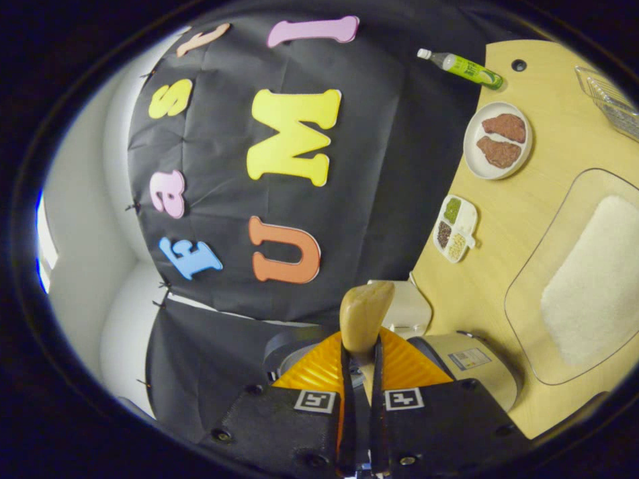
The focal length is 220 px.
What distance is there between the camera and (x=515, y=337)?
9.05 inches

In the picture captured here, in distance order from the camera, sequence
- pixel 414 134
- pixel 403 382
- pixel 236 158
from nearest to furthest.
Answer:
pixel 403 382, pixel 414 134, pixel 236 158

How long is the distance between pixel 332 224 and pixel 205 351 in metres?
0.888

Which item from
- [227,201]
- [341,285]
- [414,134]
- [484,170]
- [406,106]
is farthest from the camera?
[341,285]

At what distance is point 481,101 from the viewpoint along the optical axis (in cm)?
36.1

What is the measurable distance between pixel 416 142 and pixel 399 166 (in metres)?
0.106

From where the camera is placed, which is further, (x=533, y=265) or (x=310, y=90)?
(x=310, y=90)

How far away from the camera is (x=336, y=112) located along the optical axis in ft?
1.705

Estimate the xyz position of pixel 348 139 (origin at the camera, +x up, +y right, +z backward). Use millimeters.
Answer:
(334, 75, -567)

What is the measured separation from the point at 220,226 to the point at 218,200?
11.6cm

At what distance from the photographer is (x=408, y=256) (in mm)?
732

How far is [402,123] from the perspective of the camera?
0.505m

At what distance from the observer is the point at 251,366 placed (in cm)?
77.0

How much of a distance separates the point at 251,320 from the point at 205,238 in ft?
1.592

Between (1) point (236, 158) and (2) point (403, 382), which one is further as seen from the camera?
(1) point (236, 158)

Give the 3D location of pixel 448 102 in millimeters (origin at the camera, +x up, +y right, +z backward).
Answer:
(477, 360, -430)

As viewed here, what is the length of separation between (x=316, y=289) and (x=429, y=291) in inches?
17.00

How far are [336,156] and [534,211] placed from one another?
0.545 metres

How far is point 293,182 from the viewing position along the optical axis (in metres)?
0.665

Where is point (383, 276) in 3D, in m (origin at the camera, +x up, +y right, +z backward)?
(-0.160, 0.241, -0.784)

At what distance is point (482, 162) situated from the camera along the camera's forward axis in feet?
1.222

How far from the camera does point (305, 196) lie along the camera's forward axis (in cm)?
68.4

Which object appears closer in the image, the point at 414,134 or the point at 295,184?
the point at 414,134
